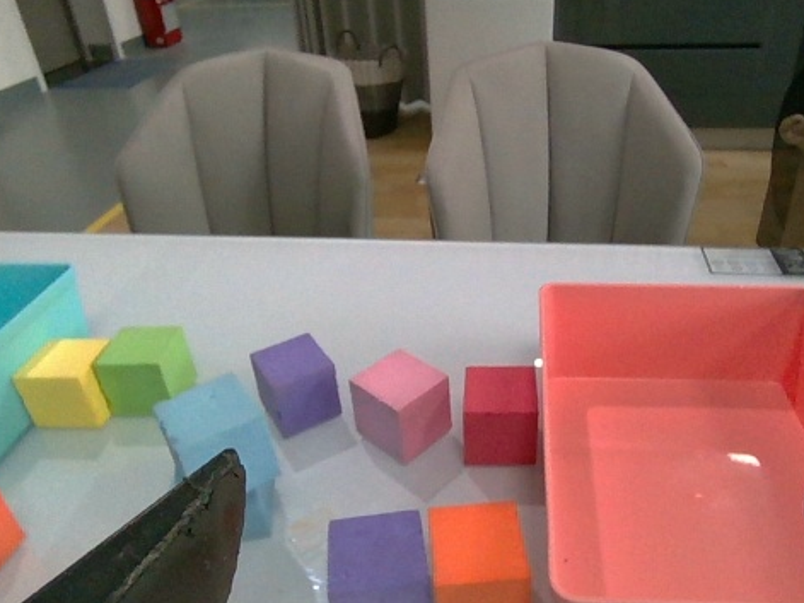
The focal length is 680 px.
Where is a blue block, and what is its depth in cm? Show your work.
Position in the image: (214, 417)
Edges: (174, 458), (266, 421)
Size in the image = sqrt((266 - 174)^2 + (458 - 421)^2) = 99 px
True size: about 6.7 cm
Distance from the camera = focal length * true size / size in the image = 680 * 6.7 / 99 = 46.0 cm
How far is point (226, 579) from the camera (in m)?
0.09
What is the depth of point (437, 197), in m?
1.02
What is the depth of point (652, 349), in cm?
63.3
